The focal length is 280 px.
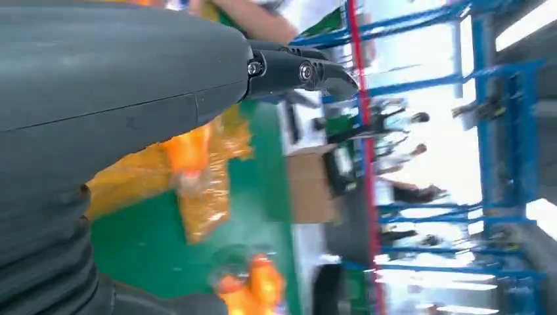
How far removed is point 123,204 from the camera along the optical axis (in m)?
0.340

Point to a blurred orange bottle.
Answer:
(188, 147)

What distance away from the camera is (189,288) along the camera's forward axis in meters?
0.425

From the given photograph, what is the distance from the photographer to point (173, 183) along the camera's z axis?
0.400 m

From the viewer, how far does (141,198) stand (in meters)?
0.361
